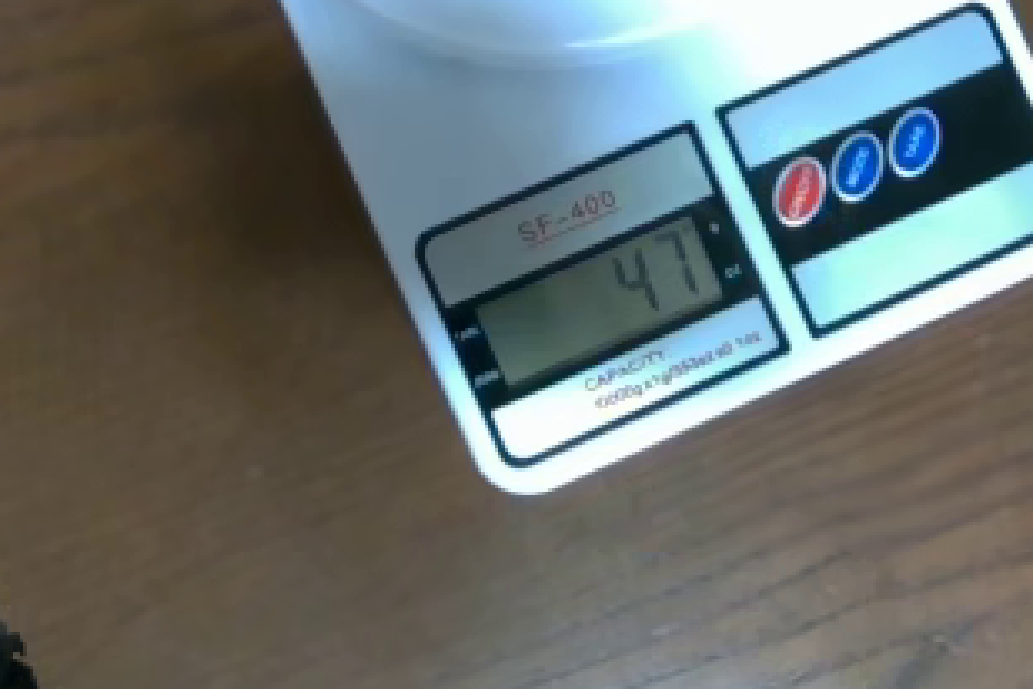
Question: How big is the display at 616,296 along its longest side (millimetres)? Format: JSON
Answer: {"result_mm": 51}

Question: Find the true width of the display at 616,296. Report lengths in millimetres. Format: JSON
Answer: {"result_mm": 19}

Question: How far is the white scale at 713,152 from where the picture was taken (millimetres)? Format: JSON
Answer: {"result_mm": 243}

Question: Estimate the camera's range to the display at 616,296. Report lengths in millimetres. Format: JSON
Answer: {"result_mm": 240}

